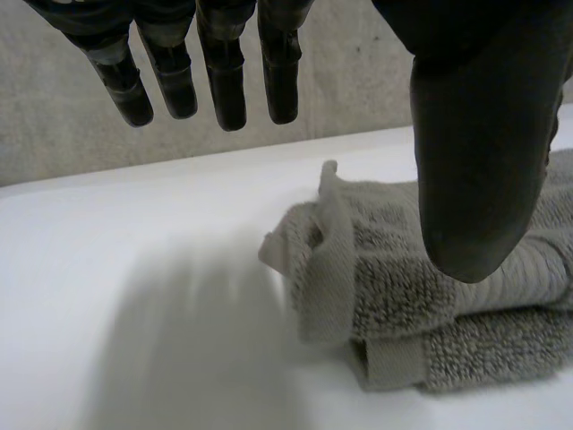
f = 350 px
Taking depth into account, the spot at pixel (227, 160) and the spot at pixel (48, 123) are 30 cm apart.
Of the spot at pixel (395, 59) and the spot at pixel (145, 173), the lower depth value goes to the spot at pixel (145, 173).
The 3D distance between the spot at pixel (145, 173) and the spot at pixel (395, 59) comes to 50 cm.
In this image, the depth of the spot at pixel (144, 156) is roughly 62 cm.
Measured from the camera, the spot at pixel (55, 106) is 56 cm away.
